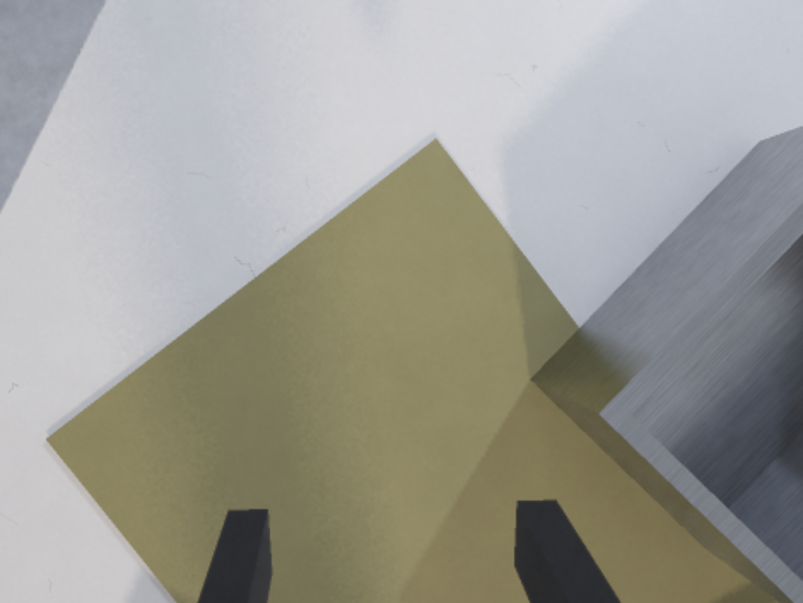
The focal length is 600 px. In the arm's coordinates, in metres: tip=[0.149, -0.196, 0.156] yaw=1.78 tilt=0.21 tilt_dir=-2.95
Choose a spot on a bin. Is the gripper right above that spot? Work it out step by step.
Bin: at (769, 366)
Spot straight below the gripper: (370, 419)
Gap right in the image ~ 0.194 m
Gap up in the image ~ 0.020 m
Image right, in the arm's axes = (cos(yaw), sin(yaw)) = (cos(1.78), sin(1.78)) = (-0.208, 0.978)
Image up, in the arm's axes = (-sin(yaw), cos(yaw)) = (-0.978, -0.208)
Move = gap right * image right + gap up * image up = 0.194 * (-0.208, 0.978) + 0.020 * (-0.978, -0.208) = (-0.060, 0.186) m
Target = tip + move = (0.149, -0.196) + (-0.060, 0.186) = (0.089, -0.010) m
Distance to move = sqrt((-0.060)**2 + 0.186**2) = 0.195 m
Lined up (within 0.02 m)? 0.195 >= 0.02, so no
